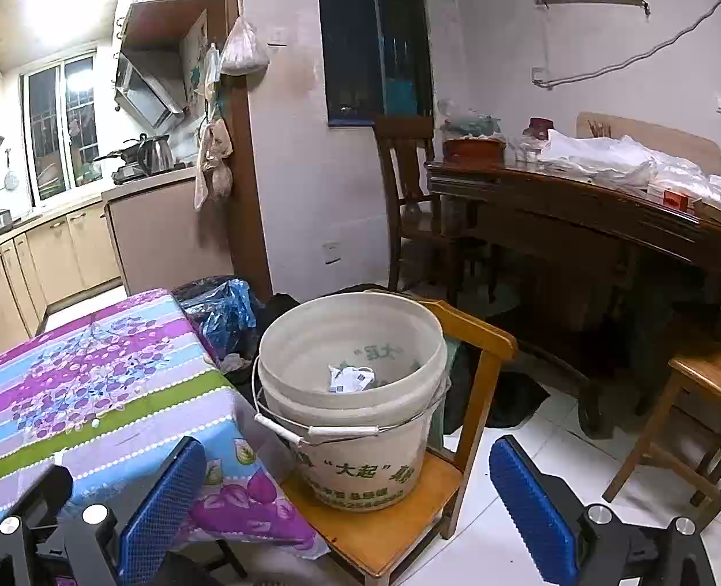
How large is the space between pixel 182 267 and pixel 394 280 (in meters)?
1.049

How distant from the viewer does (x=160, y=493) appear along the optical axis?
0.235 ft

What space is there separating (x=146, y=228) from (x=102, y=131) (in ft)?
7.202

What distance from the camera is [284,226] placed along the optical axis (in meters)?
1.436

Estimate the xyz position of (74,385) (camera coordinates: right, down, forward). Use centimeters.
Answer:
(-45.4, 13.1, 41.5)

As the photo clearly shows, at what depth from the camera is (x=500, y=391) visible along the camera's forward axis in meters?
1.125

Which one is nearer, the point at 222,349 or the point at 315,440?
the point at 315,440

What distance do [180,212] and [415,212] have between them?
45.26 inches

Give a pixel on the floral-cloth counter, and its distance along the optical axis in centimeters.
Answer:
(78, 388), 40.9 centimeters

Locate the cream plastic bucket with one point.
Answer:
(349, 381)

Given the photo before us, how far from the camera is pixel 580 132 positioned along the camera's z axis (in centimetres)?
139.2

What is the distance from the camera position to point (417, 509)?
0.478 m

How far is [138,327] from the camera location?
579 mm

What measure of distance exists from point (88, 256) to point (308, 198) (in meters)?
2.152

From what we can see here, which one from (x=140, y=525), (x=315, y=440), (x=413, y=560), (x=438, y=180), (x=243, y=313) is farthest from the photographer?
(x=243, y=313)

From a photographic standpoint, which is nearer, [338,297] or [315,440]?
[315,440]

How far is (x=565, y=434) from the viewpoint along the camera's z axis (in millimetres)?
933

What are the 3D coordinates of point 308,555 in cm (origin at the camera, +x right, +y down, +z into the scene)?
(-7.2, 36.6, 39.7)

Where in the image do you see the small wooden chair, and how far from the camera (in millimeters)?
[400, 527], 449 millimeters

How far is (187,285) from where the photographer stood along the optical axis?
4.754ft
